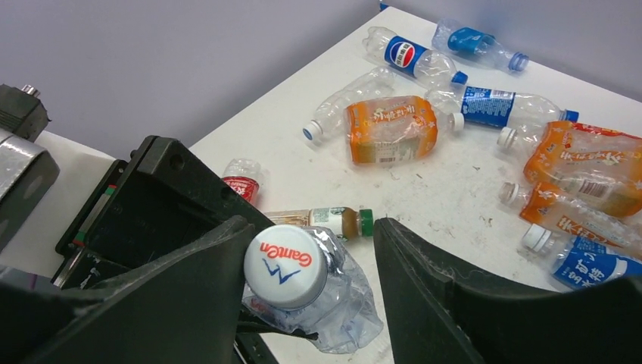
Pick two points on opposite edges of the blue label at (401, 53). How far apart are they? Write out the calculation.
Physical span ≈ 6.9 cm
Edge pixels: (387, 47), (417, 61)
Span in the image = √((417 − 387)² + (61 − 47)²) = 33 px
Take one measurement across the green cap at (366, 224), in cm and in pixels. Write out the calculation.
Physical span ≈ 3.8 cm
Edge pixels: (365, 209), (368, 236)
Span in the image = √((368 − 365)² + (236 − 209)²) = 27 px
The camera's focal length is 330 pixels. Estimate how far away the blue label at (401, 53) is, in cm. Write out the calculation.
Distance from the camera = focal length × physical span ÷ span in the image = 330 × 6.9 ÷ 33 = 69.0 cm
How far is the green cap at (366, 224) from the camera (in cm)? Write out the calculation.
Distance from the camera = focal length × physical span ÷ span in the image = 330 × 3.8 ÷ 27 = 46.4 cm
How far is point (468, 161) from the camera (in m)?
0.542
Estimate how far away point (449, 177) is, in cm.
53.2
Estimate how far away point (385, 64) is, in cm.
71.0
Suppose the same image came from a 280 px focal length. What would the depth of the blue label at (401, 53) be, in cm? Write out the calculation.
Distance from the camera = focal length × physical span ÷ span in the image = 280 × 6.9 ÷ 33 = 58.5 cm
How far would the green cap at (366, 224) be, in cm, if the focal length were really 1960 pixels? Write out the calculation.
Distance from the camera = focal length × physical span ÷ span in the image = 1960 × 3.8 ÷ 27 = 275.9 cm
